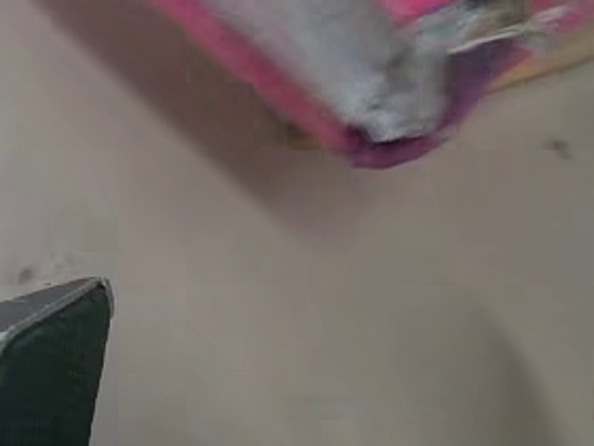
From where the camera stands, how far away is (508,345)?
0.408 ft

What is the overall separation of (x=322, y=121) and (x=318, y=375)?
0.03 meters

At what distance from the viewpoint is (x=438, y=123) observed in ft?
0.35

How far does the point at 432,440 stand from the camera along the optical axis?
0.11 metres

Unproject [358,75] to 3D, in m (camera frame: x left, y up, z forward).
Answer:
(-0.007, 0.017, 0.098)

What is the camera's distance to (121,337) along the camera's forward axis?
0.10m

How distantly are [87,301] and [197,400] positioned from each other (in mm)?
18

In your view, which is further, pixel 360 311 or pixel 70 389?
pixel 360 311

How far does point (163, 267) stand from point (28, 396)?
1.56 inches

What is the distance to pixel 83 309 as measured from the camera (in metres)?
0.10

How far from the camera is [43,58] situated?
0.13 m

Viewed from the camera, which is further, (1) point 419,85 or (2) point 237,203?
(2) point 237,203

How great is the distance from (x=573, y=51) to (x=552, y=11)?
0.06 m

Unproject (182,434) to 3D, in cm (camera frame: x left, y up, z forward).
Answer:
(1.3, -2.5, 9.9)

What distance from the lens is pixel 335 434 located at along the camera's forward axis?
107 mm

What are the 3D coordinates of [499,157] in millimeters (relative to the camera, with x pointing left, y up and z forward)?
(-37, 12, 153)

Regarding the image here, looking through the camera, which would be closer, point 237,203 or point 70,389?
point 70,389

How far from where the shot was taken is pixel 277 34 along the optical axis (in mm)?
103

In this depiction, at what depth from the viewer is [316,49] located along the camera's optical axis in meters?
0.10

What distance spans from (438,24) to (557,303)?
0.190ft

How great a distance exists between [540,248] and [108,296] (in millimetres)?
73
